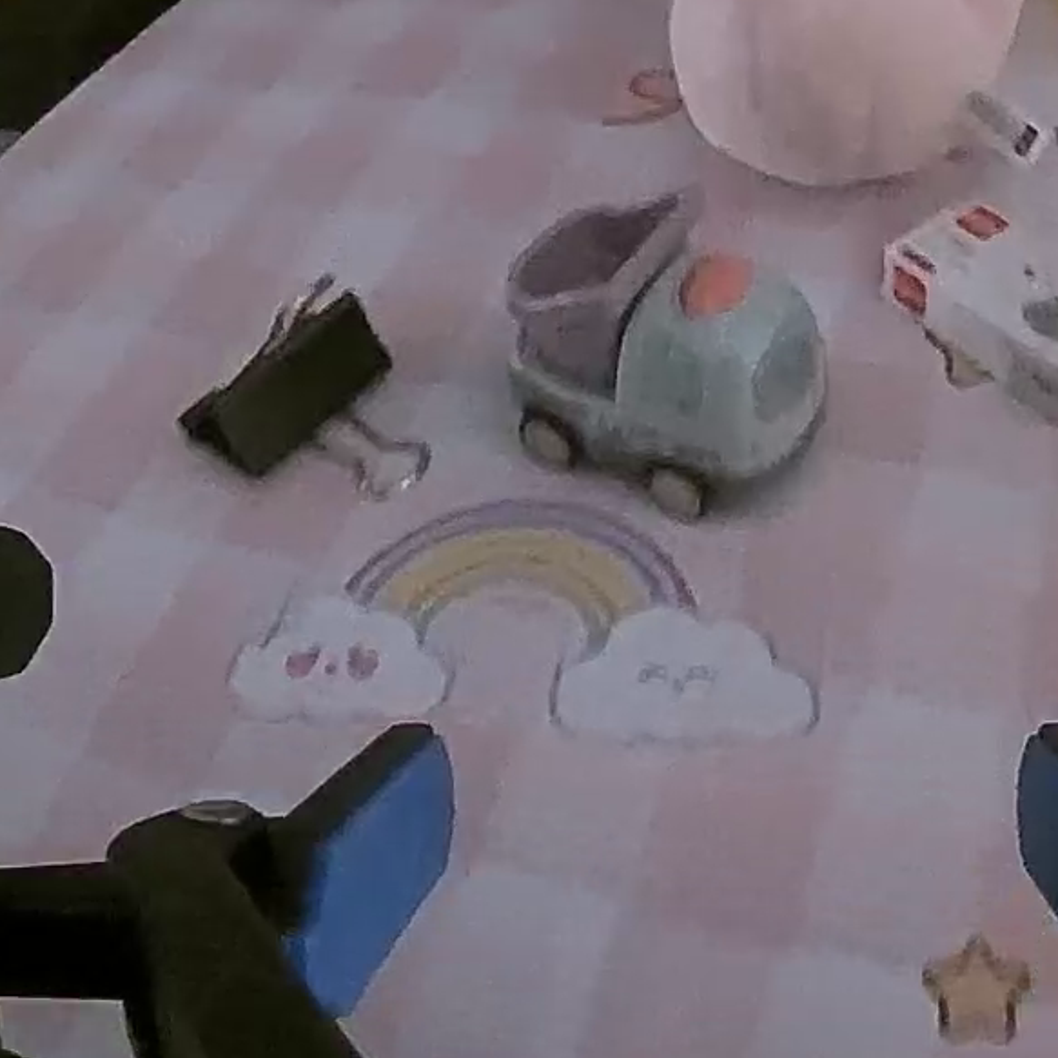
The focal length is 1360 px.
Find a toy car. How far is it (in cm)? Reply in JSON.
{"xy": [670, 363], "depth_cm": 23.9}
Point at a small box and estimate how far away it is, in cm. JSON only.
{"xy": [1004, 298], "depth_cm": 27.6}
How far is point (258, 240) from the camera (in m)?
0.33
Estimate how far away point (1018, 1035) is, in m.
0.18
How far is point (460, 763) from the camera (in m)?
0.22
